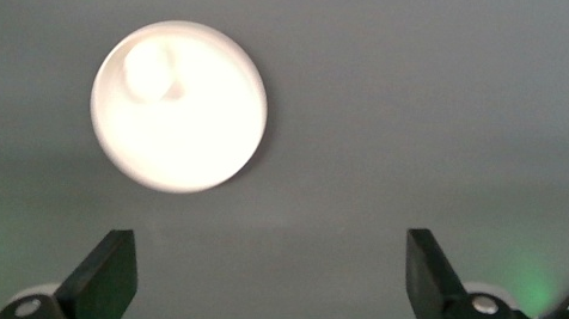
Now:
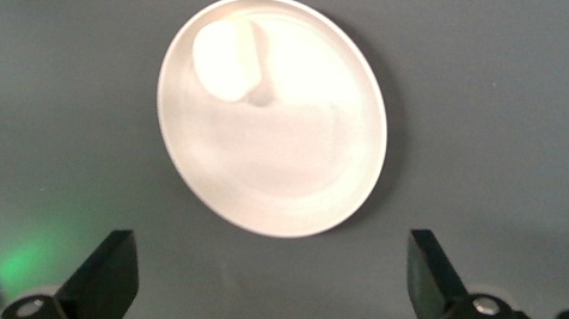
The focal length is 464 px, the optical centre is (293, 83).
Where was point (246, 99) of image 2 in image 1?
[165, 96]
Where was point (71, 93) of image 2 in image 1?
[2, 107]
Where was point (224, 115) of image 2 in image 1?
[146, 109]
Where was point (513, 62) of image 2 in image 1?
[333, 57]
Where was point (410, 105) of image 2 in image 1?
[276, 89]
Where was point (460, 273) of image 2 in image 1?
[315, 191]
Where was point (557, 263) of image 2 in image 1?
[367, 173]
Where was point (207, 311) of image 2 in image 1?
[136, 264]
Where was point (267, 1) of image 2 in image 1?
[177, 27]
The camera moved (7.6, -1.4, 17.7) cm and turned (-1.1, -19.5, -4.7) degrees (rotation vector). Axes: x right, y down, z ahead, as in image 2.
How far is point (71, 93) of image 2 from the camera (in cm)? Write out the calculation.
Match in image 1: (2, 107)
Lens distortion: small
Without the rotation = (2, 107) rotated by (1.1, 19.5, 4.7) degrees = (189, 81)
Disparity in x = 189 - 71 = 118 px
Pixels from centre = 189 - 293 = -104 px
Depth = (focal length * move right - pixels from centre * move ahead) / disparity = (464 * 7.6 - (-104) * 17.7) / 118 = (3526.4 - (-1840.8)) / 118 = 5367.2 / 118 = 45.5 cm
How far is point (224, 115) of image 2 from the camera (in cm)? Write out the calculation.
Match in image 1: (146, 109)
Lens distortion: small
Without the rotation = (146, 109) rotated by (1.1, 19.5, 4.7) degrees = (307, 94)
Disparity in x = 307 - 224 = 83 px
Pixels from centre = 307 - 293 = 14 px
Depth = (focal length * move right - pixels from centre * move ahead) / disparity = (464 * 7.6 - 14 * 17.7) / 83 = (3526.4 - 247.8) / 83 = 3278.6 / 83 = 39.5 cm
